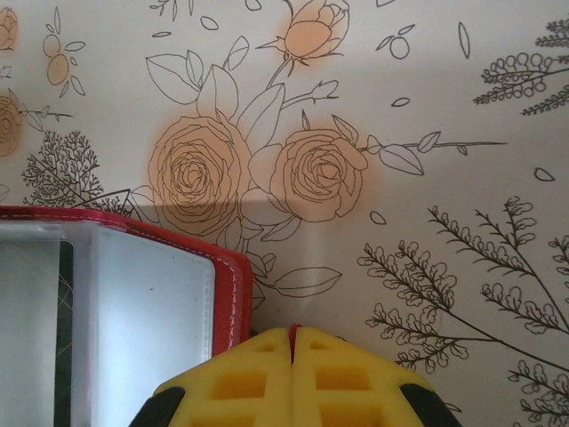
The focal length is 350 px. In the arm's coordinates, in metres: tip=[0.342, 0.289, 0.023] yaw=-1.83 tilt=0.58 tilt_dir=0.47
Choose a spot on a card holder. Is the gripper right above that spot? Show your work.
Card holder: at (227, 298)
Spot straight below the gripper: (303, 334)
Gap right in the picture ≈ -0.017 m
Gap up in the picture ≈ 0.013 m
Picture right, in the arm's axes = (cos(yaw), sin(yaw)) = (cos(-1.83), sin(-1.83)) = (-0.256, -0.967)
Picture up, in the arm's axes = (-sin(yaw), cos(yaw)) = (0.967, -0.256)
Move = gap right × picture right + gap up × picture up = -0.017 × (-0.256, -0.967) + 0.013 × (0.967, -0.256) = (0.017, 0.013) m
New position = tip + move = (0.342, 0.289) + (0.017, 0.013) = (0.359, 0.302) m
Length of the move = √(0.017² + 0.013²) = 0.021 m
Lined up (within 0.02 m)? 0.021 ≥ 0.02, so no
